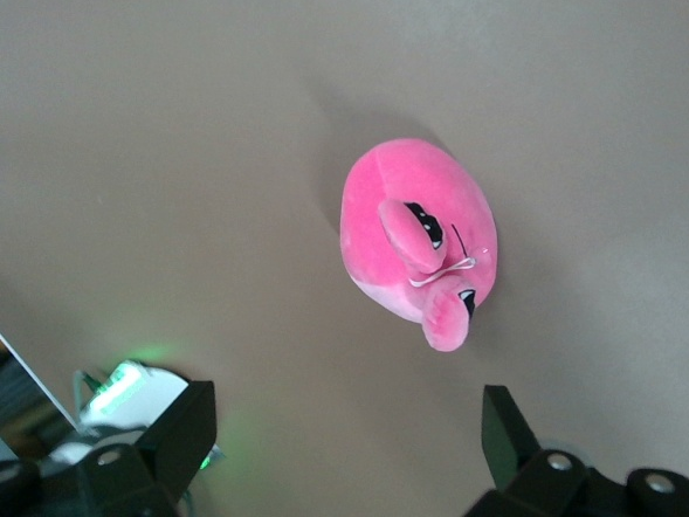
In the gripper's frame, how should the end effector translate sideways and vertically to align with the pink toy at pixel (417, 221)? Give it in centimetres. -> right by 3.9 cm and up by 6.1 cm
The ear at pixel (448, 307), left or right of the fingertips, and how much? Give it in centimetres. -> right by 6.3 cm
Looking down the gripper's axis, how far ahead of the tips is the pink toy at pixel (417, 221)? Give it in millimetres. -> 176 mm
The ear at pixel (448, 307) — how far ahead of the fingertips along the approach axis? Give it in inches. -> 7.0 in
